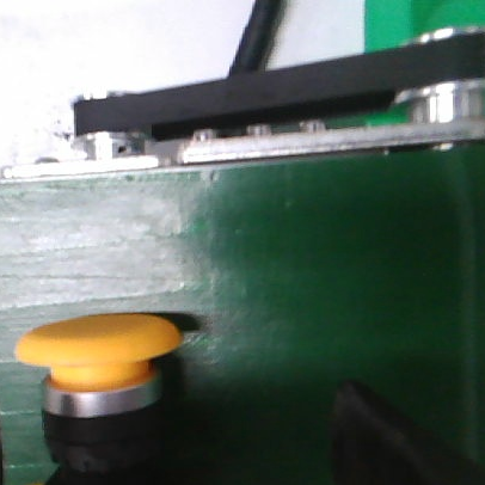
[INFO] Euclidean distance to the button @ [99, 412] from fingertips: 0.029 m.
